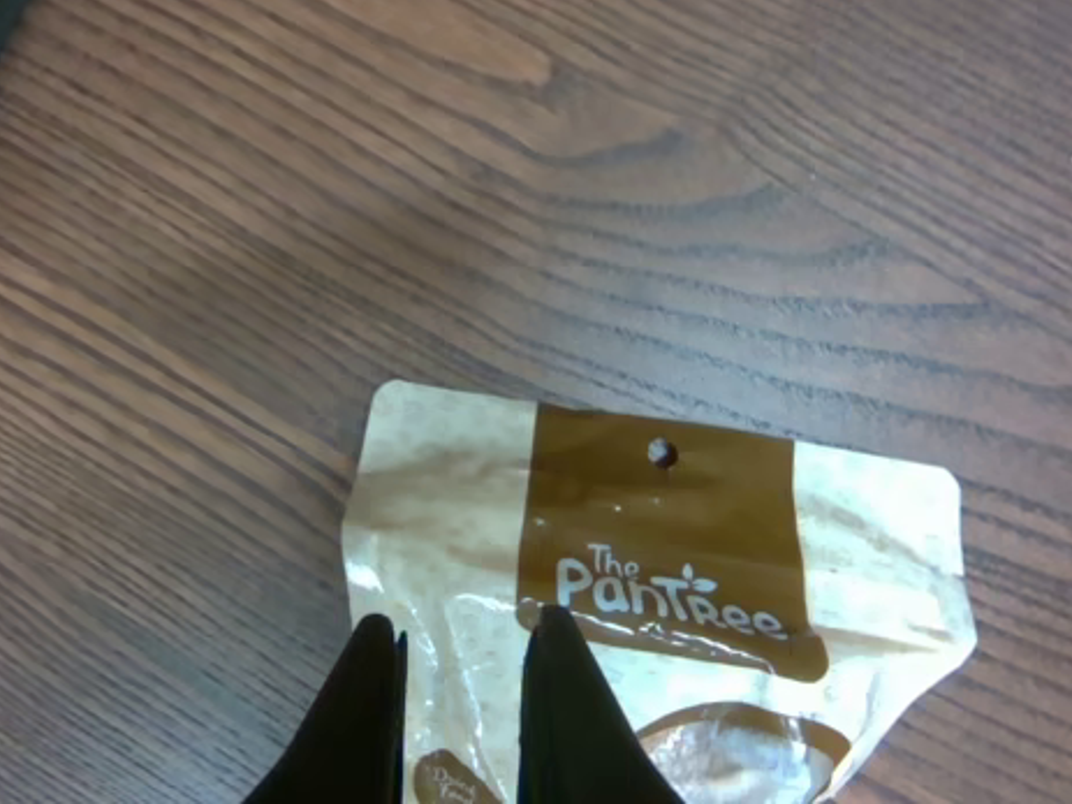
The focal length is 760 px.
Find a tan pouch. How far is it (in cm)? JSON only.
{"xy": [746, 557], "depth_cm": 18.4}
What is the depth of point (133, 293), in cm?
21.3
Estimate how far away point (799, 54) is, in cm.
20.4
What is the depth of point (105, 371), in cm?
21.3
